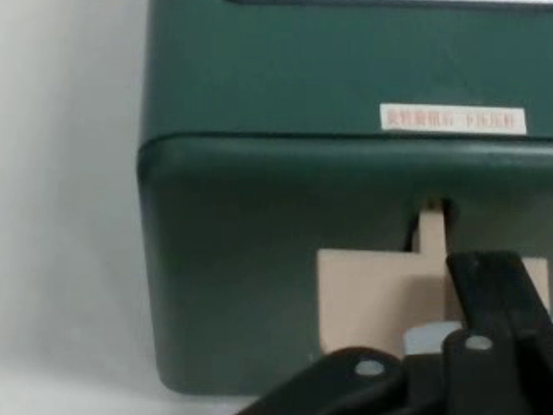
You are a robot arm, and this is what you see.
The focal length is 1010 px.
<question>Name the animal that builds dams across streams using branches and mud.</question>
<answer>The beaver</answer>
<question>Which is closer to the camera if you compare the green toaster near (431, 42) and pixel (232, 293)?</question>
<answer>the green toaster near (431, 42)</answer>
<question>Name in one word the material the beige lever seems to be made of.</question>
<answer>Plastic</answer>
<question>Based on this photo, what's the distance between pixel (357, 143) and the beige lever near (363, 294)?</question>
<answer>3.2 cm</answer>
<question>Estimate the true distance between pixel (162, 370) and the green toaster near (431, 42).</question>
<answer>15.3 cm</answer>
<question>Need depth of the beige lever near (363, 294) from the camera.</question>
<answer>21.1 cm</answer>
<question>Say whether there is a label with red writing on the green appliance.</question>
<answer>Yes, there is a white label with red writing on it.</answer>
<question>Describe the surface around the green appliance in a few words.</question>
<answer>A plain, pale grey-white surface</answer>
